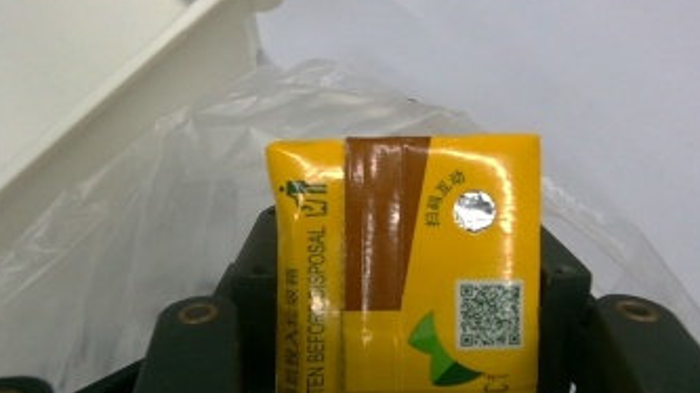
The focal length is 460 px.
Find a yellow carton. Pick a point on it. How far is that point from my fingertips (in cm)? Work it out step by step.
Where the fingertips would meet: at (401, 249), depth: about 11.2 cm
Yellow carton: at (406, 211), depth: about 7.3 cm
Forward = object depth - fingertip depth = 7.3 - 11.2 = -3.9 cm
Right of the fingertips: about -0.2 cm
Down from the fingertips: about -0.8 cm
Total distance = sqrt(forward^2 + right^2 + down^2) = sqrt((-3.9)^2 + (-0.2)^2 + (-0.8)^2) = 4.0 cm
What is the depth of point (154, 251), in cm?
17.8
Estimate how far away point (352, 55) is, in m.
0.23
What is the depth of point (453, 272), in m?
0.07
